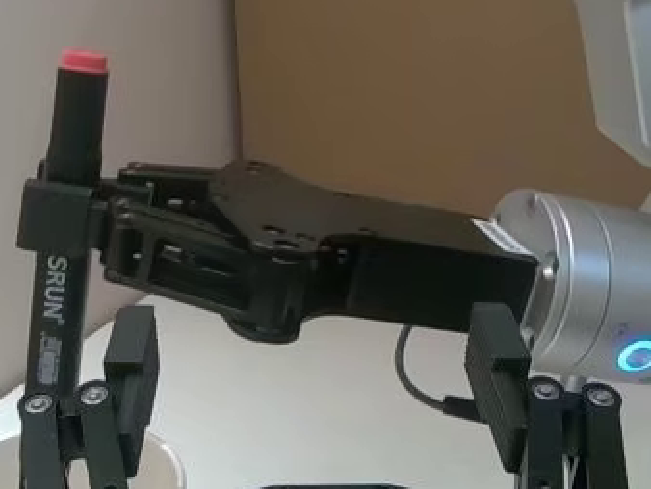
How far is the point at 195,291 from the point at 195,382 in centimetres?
36.9

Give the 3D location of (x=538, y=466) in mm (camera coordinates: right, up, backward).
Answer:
(37, -39, -139)

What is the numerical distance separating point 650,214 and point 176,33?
57.9 cm

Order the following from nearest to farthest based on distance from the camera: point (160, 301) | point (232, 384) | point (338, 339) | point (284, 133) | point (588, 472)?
point (588, 472), point (232, 384), point (338, 339), point (160, 301), point (284, 133)

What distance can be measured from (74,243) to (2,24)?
14.67 inches

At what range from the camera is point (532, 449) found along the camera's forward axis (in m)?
0.14

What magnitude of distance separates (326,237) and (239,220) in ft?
0.08

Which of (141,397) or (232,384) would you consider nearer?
(141,397)

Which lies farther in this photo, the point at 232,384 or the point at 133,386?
the point at 232,384

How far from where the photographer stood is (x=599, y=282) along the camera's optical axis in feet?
0.75

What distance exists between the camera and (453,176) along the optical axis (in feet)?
2.52

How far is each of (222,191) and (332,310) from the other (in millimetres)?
50

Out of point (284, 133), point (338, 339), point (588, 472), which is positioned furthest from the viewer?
point (284, 133)

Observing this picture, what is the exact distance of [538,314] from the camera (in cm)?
23.4

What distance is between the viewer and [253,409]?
515 millimetres

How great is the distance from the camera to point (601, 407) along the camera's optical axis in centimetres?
14.9

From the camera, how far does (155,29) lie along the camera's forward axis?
69.0cm

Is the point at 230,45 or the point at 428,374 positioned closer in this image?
the point at 428,374

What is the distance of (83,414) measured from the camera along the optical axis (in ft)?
0.48

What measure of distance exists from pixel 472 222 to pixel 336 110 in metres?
0.55

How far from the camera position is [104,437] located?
14.5 cm

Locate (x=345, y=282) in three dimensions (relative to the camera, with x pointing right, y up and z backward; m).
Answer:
(0.005, -0.010, -0.218)

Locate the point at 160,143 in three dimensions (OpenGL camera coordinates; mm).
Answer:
(-161, 99, -726)
